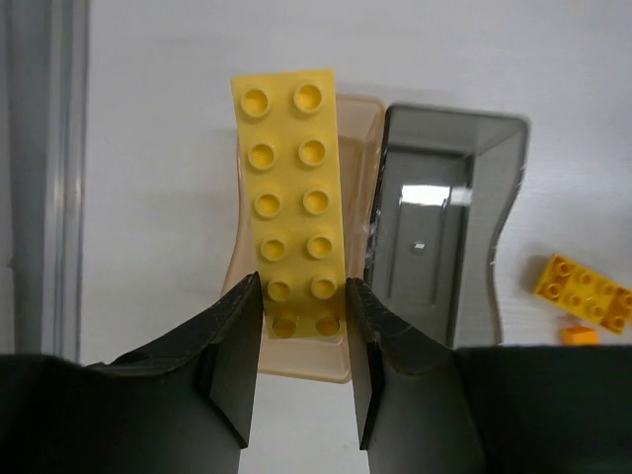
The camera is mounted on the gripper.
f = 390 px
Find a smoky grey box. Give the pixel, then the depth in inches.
(444, 227), 11 inches
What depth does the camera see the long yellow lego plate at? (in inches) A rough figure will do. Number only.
5
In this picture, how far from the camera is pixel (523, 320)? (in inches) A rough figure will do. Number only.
11
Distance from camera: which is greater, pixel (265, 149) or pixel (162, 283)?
pixel (162, 283)
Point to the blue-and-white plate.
Not in frame.
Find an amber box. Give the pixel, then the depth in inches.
(360, 148), 11 inches
